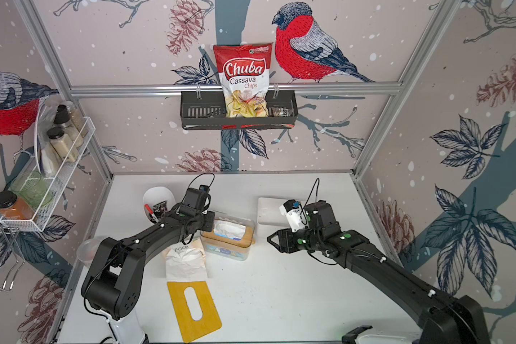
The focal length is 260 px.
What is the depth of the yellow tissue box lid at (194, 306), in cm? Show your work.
Endpoints: (173, 313), (214, 300)
True span ≈ 13.3 cm
Span in the image = √((214 − 173)² + (313 − 300)²) = 43 px
Distance = focal length × true span ÷ span in the image = 260 × 13.3 ÷ 43 = 80.4 cm
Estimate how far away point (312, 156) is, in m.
1.24
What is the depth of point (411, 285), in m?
0.47
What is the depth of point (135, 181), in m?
1.23
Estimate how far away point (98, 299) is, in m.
0.48
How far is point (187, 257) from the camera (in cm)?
88.8
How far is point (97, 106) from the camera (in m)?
1.01
